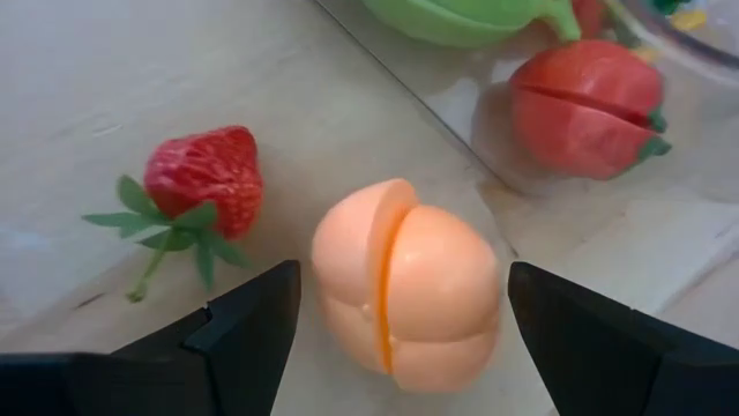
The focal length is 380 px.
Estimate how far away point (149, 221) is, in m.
0.095
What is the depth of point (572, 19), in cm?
12.0
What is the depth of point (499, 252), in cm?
14.3
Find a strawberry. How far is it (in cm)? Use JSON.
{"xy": [199, 197], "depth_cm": 9.4}
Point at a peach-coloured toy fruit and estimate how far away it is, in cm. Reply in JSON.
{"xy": [407, 265], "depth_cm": 9.2}
